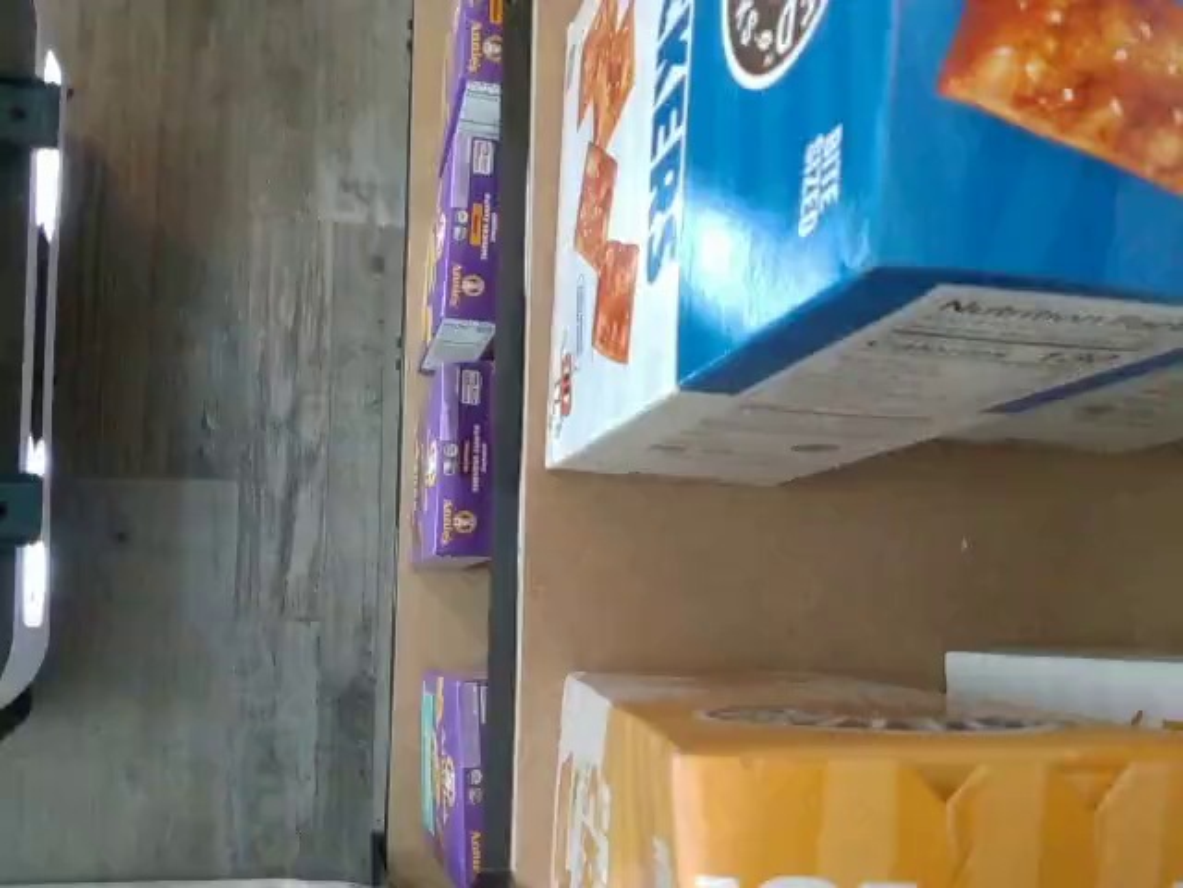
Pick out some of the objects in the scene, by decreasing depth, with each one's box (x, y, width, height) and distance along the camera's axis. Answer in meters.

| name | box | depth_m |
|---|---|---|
| purple snack box | [440, 0, 65, 168] | 0.822 |
| purple snack box | [421, 131, 78, 241] | 0.795 |
| purple snack box | [421, 672, 65, 216] | 0.779 |
| purple snack box | [414, 361, 80, 207] | 0.778 |
| white box | [945, 651, 238, 76] | 0.262 |
| blue cracker box | [547, 0, 636, 485] | 0.157 |

